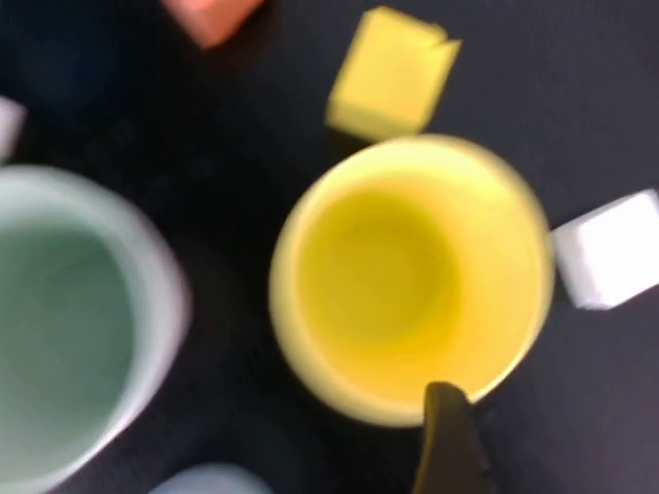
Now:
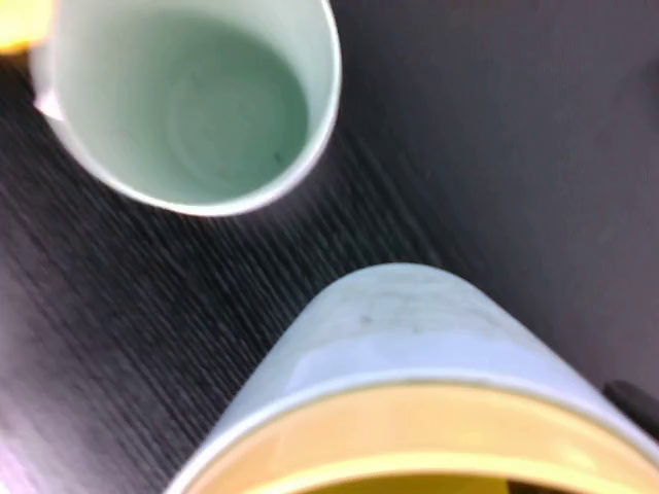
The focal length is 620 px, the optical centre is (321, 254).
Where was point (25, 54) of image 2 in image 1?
out of view
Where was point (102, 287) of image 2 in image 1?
out of view
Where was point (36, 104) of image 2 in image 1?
out of view
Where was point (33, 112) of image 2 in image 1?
out of view
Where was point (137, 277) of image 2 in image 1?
out of view
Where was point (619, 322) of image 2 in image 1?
out of view
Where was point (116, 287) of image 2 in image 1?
out of view
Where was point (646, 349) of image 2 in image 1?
out of view
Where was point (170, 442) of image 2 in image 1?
out of view
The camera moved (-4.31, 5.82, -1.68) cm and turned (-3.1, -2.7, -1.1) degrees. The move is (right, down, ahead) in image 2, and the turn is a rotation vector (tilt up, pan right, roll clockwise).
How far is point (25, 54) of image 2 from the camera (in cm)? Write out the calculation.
Same point in image 1: out of view, so can't triangulate
Depth ≈ 26.5 cm
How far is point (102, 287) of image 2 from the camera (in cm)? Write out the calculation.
Same point in image 1: out of view, so can't triangulate
Depth ≈ 26.9 cm
